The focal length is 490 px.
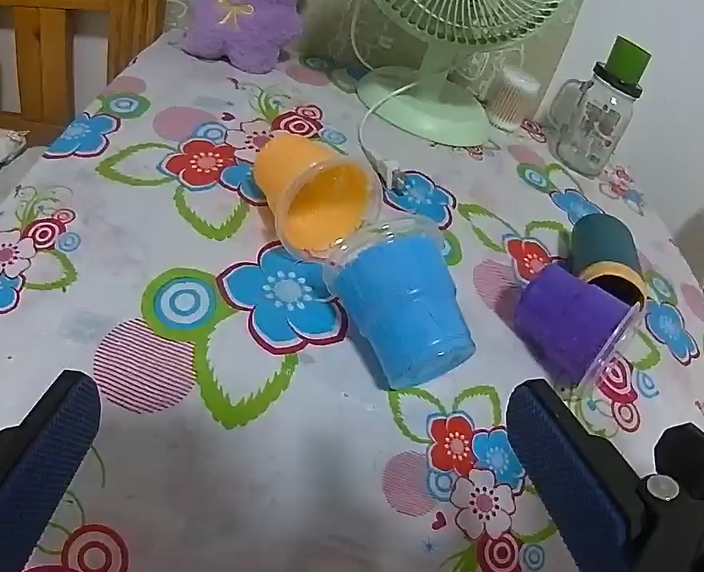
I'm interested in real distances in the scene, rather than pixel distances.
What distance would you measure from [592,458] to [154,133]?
412 mm

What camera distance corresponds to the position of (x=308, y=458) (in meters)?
0.239

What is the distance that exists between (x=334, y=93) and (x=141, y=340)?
39.9 cm

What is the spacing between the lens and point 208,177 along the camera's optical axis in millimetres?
370

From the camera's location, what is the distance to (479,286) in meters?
0.371

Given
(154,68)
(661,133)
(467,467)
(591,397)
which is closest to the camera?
(467,467)

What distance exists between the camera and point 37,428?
80mm

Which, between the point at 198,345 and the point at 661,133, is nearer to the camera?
the point at 198,345

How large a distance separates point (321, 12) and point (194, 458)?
0.571 metres

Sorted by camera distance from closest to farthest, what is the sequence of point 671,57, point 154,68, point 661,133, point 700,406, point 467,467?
point 467,467 → point 700,406 → point 154,68 → point 671,57 → point 661,133

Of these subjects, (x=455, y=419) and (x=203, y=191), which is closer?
(x=455, y=419)

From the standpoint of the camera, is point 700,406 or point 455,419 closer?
point 455,419

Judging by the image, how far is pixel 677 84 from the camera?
24.77 inches

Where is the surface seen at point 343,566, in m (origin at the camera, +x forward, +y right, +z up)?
(0.205, -0.001, -0.133)

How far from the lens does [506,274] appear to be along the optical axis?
392 millimetres

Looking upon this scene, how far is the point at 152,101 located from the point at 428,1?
28.3 centimetres

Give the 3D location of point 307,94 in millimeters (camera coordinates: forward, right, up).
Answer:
(521, -48, 215)

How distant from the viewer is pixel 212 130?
0.417 meters

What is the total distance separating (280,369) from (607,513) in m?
0.218

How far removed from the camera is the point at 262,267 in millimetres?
321

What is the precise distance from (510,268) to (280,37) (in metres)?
0.364

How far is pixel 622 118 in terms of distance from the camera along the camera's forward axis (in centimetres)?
53.4

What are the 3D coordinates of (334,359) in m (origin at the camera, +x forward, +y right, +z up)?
(0.287, -0.010, -0.044)
